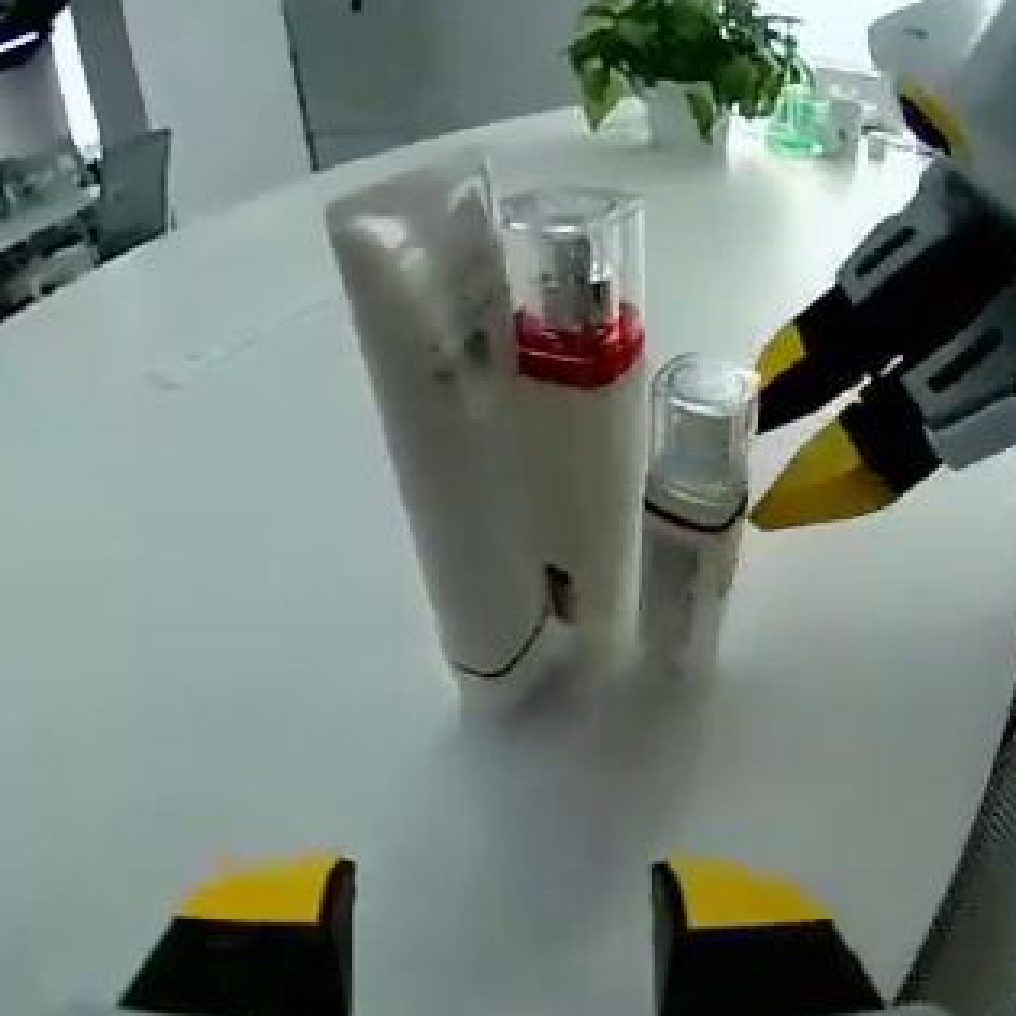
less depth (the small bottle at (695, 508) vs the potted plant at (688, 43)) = The small bottle.
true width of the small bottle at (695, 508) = 1.2 inches.
